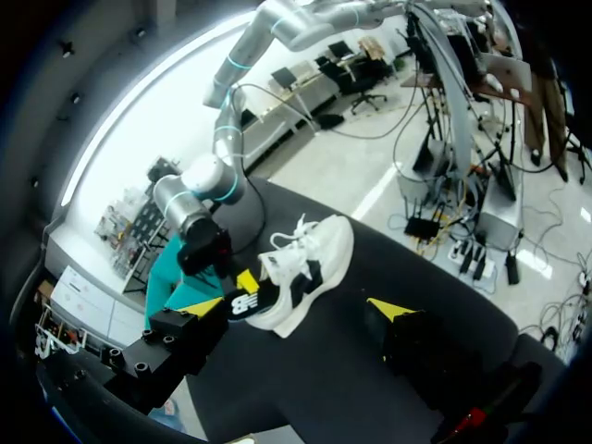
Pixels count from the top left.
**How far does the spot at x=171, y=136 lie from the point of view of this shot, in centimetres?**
approximately 227.9 centimetres

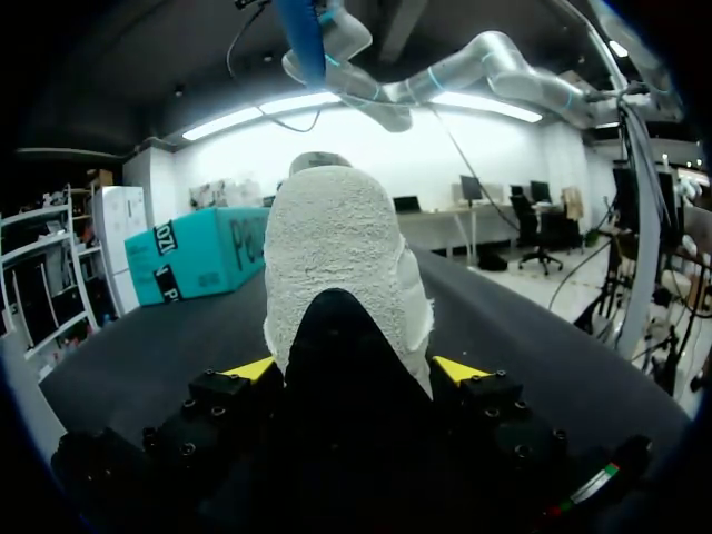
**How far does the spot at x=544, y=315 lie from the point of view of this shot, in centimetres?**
approximately 16.8 centimetres

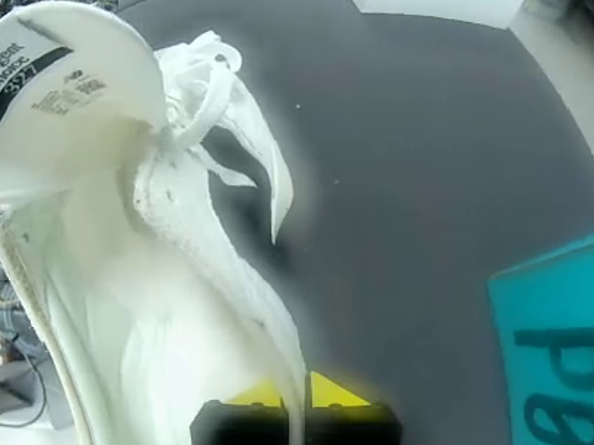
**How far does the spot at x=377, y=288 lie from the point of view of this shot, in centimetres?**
approximately 24.2 centimetres

